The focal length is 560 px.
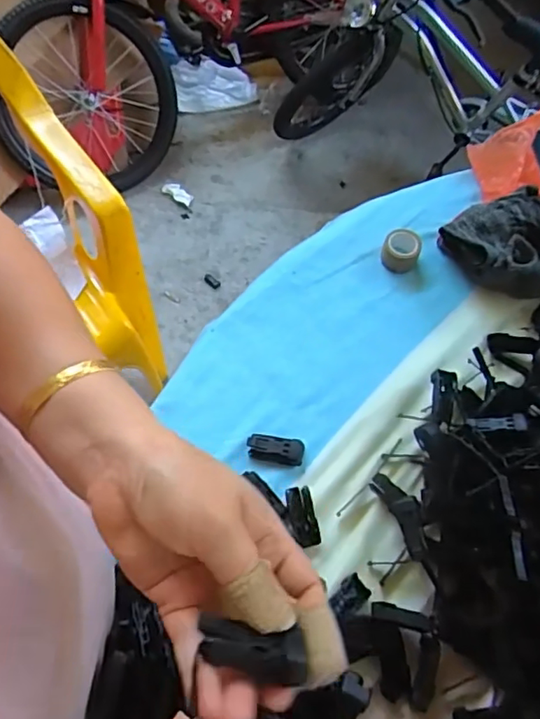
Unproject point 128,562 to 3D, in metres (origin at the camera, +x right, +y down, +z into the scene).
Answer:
(-0.062, 0.089, 0.250)

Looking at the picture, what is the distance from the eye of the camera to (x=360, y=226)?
59.7 cm

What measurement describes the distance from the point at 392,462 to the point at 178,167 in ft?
5.117

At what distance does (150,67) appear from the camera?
168.6 centimetres

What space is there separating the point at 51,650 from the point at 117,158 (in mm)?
1651

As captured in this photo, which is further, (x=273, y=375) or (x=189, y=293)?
(x=189, y=293)

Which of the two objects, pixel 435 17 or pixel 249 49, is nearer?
pixel 435 17

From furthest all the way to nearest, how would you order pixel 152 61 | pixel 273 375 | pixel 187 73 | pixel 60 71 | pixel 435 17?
pixel 187 73 → pixel 152 61 → pixel 60 71 → pixel 435 17 → pixel 273 375

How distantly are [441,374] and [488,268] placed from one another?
12.5 centimetres

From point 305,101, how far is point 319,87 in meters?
0.086

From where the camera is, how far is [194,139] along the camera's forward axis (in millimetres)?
1866

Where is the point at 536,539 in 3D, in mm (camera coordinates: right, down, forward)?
(187, 126, 393)

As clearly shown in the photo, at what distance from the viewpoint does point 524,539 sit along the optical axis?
395 millimetres

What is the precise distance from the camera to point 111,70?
1621 mm

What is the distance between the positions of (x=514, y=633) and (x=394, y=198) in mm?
439

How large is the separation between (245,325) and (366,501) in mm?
198

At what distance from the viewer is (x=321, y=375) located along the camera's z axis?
51.9 centimetres

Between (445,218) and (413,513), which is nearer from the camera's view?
(413,513)

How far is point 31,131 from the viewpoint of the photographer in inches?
36.26

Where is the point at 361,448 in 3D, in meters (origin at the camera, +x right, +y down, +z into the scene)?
(0.080, 0.077, 0.489)

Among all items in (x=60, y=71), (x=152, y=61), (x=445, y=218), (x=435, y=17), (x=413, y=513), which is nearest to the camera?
(x=413, y=513)

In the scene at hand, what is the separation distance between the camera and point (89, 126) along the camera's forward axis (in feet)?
5.186

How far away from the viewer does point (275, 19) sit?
164.8 centimetres
